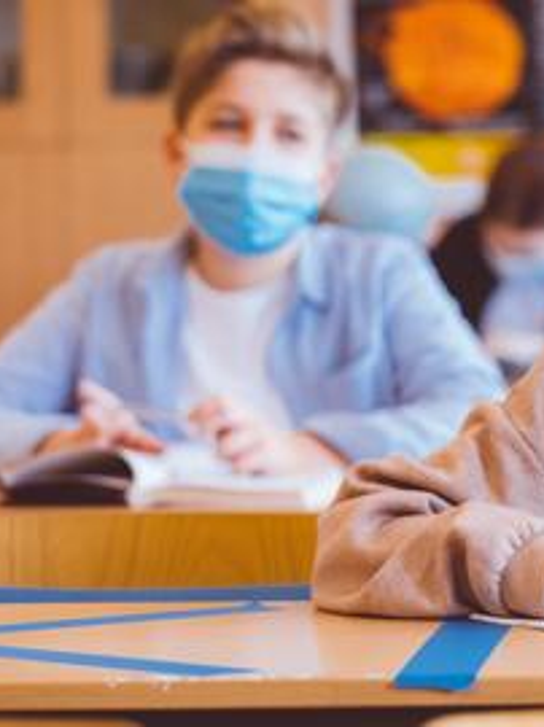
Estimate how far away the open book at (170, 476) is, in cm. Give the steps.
Opposite edges: (0, 474), (340, 479)
Physical size ~ 25.4 cm
Apparent size = sqrt((340 - 0)**2 + (479 - 474)**2) = 340 px
Focal length ~ 3030 px
Depth = focal length * physical size / apparent size = 3030 * 25.4 / 340 = 226.4 cm
